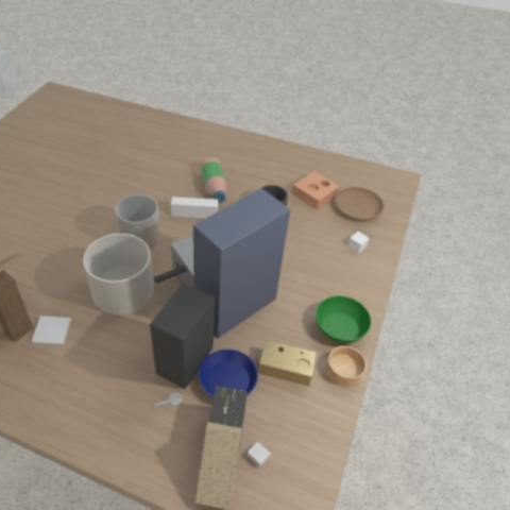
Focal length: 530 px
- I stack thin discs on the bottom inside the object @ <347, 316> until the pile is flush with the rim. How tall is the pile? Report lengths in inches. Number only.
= 1.4
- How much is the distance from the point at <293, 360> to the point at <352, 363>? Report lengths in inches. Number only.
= 4.7
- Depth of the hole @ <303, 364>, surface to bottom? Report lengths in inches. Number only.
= 0.2
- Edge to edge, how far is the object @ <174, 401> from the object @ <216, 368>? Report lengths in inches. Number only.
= 1.7
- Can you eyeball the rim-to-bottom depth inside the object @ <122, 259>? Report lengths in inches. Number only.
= 3.8
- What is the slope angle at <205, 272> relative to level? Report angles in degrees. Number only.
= 90
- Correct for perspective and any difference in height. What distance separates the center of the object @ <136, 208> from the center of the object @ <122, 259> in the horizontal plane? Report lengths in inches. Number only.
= 6.0
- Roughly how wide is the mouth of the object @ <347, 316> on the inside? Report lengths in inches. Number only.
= 4.1
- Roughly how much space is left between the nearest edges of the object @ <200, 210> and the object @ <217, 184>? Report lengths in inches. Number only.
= 0.7
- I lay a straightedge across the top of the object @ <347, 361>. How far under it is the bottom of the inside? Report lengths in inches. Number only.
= 0.9
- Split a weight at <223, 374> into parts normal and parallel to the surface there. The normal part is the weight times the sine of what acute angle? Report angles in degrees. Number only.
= 90
